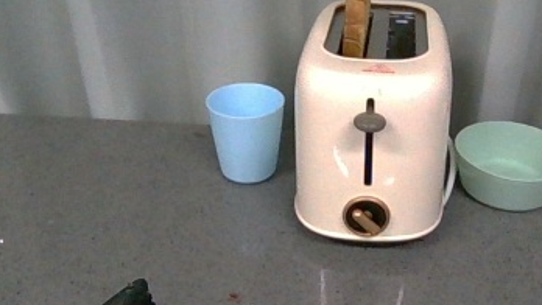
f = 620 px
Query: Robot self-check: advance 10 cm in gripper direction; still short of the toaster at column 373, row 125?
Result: yes
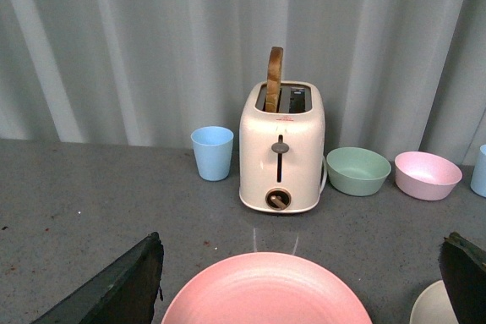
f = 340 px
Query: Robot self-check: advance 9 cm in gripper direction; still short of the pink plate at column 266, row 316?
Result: yes
